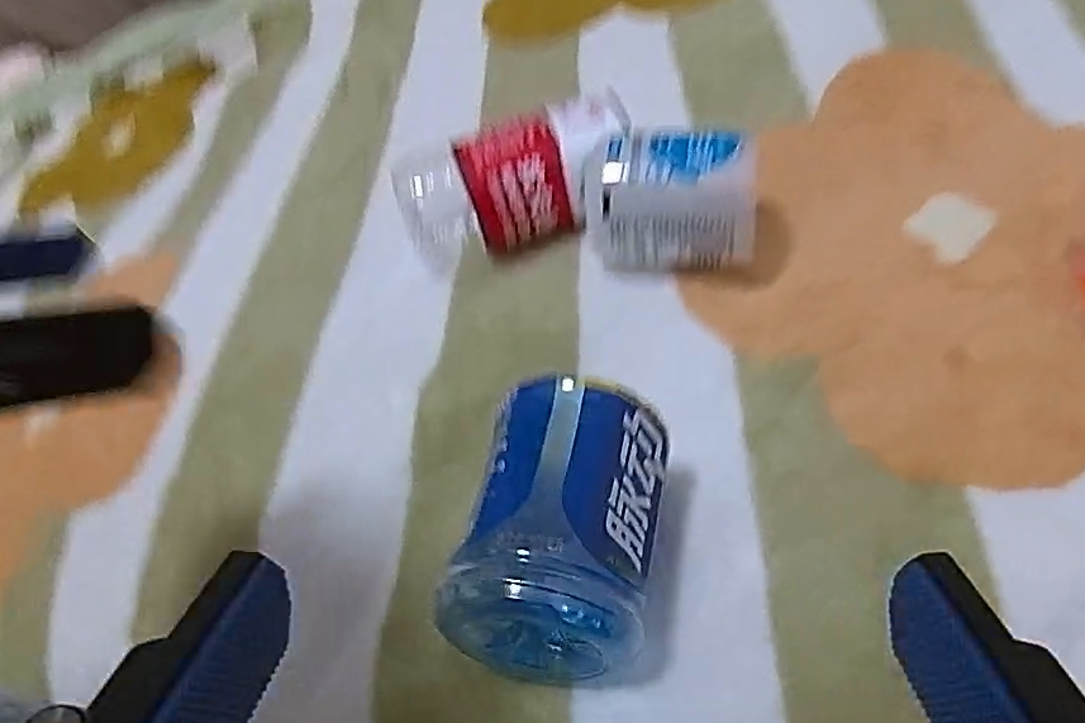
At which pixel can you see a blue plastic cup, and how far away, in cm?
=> (569, 527), 22.5 cm
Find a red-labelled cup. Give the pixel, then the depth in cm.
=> (500, 188), 38.7 cm
